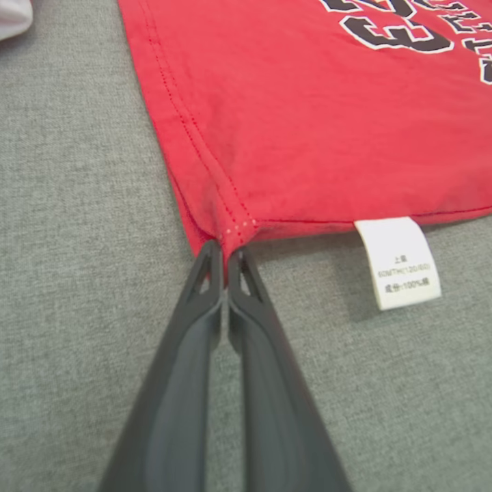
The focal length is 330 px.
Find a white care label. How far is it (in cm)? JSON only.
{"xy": [397, 261], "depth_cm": 11.0}
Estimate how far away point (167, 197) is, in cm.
12.8
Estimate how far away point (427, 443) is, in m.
0.108
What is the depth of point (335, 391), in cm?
10.8
